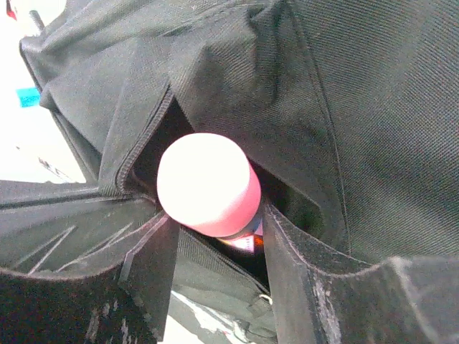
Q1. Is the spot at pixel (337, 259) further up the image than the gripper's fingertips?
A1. no

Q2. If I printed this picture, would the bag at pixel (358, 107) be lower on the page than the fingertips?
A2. no

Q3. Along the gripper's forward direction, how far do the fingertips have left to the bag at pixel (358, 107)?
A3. approximately 2.3 cm

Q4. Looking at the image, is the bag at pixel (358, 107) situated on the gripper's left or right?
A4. right

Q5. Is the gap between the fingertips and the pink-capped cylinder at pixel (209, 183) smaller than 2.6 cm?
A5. no

